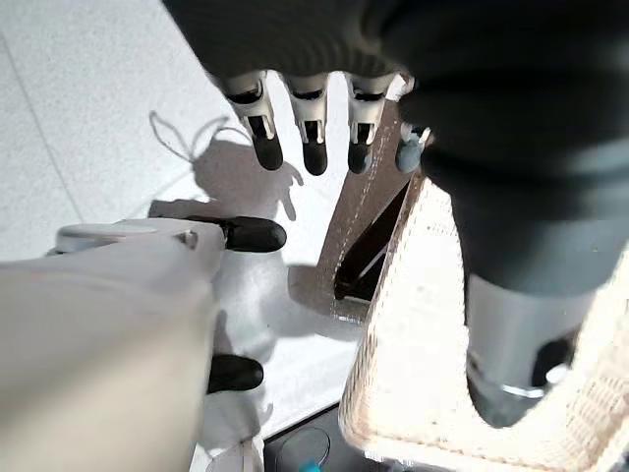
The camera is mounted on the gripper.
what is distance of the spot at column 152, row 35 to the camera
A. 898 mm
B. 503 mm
B.
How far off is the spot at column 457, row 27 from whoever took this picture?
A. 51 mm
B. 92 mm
A.
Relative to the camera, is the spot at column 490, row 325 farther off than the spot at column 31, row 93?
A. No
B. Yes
A.
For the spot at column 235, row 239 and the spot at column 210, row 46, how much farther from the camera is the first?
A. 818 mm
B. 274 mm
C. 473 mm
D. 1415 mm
C.
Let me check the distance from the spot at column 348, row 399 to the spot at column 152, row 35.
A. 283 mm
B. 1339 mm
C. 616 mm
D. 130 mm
C.
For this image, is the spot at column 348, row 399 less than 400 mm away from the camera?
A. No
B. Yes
B.
